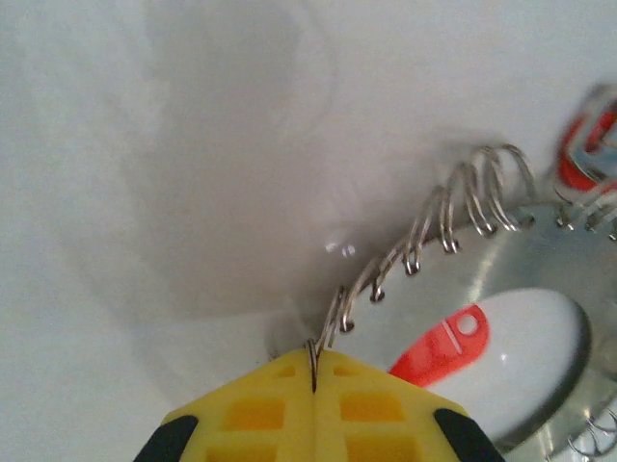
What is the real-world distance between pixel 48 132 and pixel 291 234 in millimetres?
57

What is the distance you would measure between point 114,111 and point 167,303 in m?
0.049

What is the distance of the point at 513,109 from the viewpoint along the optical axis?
0.096m

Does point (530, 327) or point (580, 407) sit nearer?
point (530, 327)

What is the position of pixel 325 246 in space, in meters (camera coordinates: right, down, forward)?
(0.004, 0.004, 0.101)

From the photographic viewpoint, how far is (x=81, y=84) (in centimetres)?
7.5

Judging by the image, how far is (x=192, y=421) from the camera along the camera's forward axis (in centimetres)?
6.2

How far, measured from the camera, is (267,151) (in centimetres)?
8.8

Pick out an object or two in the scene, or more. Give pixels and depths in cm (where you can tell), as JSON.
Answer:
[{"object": "red key", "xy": [446, 348], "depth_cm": 11.7}, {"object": "keyring", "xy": [501, 265]}]

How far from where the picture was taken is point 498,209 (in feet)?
0.328

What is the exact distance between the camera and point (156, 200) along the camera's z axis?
0.287 ft

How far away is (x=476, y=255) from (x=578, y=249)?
1.43 inches

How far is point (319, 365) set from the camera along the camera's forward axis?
0.270 ft

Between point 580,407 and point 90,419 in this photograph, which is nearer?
point 90,419

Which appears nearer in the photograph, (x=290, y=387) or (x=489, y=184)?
(x=290, y=387)

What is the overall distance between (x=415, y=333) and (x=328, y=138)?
60mm

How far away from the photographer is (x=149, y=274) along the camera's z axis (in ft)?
0.311

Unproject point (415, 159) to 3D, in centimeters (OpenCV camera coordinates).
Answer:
(2.7, -1.8, 9.6)
